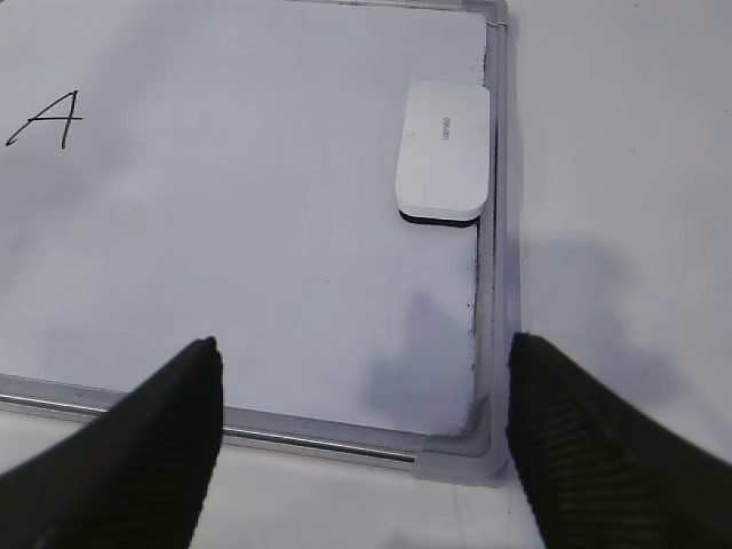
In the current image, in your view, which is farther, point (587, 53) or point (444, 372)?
point (587, 53)

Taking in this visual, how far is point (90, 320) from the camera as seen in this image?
345 millimetres

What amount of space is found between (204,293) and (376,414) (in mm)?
135

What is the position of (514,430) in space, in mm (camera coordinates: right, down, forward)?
(30, 36, 116)

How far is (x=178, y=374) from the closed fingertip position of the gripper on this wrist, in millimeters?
39

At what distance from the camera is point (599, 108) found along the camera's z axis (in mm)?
463

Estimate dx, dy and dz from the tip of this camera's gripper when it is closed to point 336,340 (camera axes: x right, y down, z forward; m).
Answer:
(-0.018, 0.026, 0.213)

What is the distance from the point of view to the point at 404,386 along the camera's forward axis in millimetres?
313

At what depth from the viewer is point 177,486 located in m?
0.095

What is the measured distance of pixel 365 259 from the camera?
0.369 metres

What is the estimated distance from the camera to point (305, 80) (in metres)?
0.483

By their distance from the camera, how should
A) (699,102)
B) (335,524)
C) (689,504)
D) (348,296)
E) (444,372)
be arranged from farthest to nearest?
(699,102) > (348,296) > (444,372) > (335,524) > (689,504)

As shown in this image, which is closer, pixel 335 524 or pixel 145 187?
pixel 335 524

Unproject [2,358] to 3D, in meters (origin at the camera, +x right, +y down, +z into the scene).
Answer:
(-0.214, 0.061, 0.332)

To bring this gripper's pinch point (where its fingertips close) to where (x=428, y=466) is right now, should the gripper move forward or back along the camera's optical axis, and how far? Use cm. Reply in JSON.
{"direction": "forward", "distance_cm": 16.1}

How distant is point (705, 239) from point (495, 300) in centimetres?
15.7

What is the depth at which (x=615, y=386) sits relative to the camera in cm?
32.2

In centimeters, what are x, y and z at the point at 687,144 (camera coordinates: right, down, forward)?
(24.6, -8.4, 43.6)

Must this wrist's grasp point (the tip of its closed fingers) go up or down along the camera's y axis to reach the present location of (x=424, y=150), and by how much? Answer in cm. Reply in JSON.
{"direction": "up", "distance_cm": 9.7}

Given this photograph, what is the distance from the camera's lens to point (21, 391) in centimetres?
31.7

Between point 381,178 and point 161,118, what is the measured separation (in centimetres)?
19.0

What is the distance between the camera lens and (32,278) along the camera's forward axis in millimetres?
365

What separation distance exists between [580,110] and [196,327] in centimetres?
34.3

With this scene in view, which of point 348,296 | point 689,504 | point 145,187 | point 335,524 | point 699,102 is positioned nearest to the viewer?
point 689,504

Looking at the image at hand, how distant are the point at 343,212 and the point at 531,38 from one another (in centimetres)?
27.0

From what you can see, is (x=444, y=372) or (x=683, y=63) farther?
(x=683, y=63)

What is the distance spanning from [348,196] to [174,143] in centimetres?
14.8
